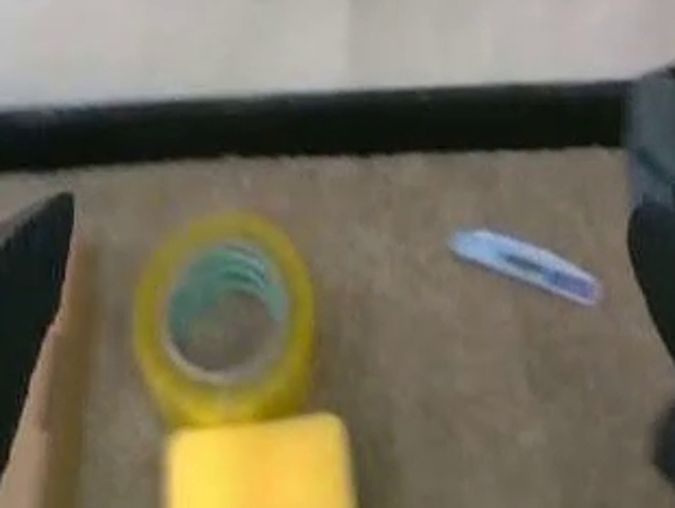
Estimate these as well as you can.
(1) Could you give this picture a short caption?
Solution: Gripper above a few small items
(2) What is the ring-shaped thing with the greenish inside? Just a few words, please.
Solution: A roll of tape
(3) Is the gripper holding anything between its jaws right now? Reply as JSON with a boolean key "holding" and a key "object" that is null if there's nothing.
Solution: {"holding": false, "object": null}
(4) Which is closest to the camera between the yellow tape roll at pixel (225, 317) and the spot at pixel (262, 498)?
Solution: spot at pixel (262, 498)
